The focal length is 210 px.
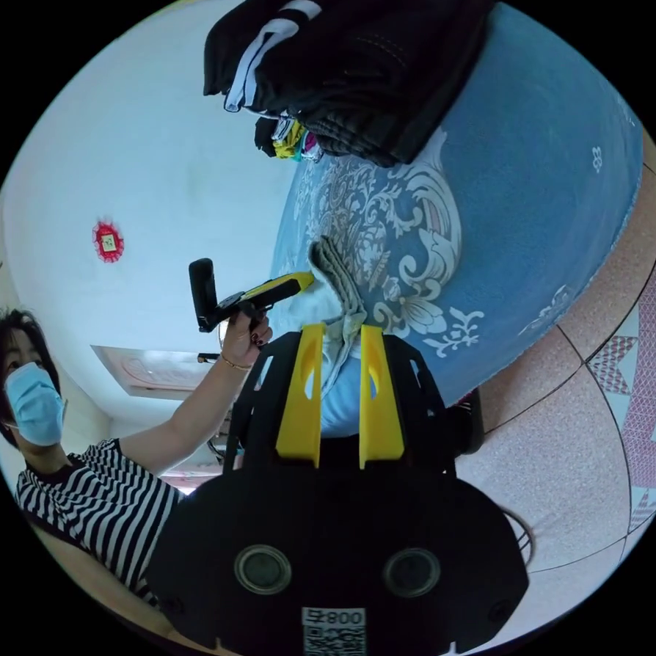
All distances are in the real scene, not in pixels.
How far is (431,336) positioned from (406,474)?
0.125 m

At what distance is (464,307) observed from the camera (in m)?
0.127

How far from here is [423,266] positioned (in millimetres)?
131

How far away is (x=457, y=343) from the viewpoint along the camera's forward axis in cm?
14.7

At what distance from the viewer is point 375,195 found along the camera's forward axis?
0.185 metres

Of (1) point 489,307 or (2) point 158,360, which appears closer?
(1) point 489,307

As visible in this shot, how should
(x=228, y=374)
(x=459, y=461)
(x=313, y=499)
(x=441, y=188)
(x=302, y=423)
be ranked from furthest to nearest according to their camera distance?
(x=459, y=461), (x=228, y=374), (x=441, y=188), (x=302, y=423), (x=313, y=499)

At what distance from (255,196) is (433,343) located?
0.986 metres

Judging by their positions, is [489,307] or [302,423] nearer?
[302,423]

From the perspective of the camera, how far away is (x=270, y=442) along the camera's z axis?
0.061m

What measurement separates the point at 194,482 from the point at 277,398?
359.2cm

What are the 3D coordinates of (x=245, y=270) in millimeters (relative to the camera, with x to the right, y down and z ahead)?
(-468, -325, 1095)

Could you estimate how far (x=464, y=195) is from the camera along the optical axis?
0.093m

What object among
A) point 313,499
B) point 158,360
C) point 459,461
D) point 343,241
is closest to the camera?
point 313,499

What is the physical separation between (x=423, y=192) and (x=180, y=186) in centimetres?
105.8

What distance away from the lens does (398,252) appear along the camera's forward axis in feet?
0.491

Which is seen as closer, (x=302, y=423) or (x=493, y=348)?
(x=302, y=423)

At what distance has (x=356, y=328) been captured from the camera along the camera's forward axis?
0.197 metres

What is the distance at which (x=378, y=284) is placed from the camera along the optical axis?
0.175 meters

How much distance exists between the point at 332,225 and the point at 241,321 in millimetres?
206

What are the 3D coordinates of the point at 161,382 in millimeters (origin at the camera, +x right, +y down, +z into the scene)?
(-1891, 593, 1846)

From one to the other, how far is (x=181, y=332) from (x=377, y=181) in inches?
64.01

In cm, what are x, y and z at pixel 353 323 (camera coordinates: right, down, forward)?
(2.4, -0.4, 19.4)
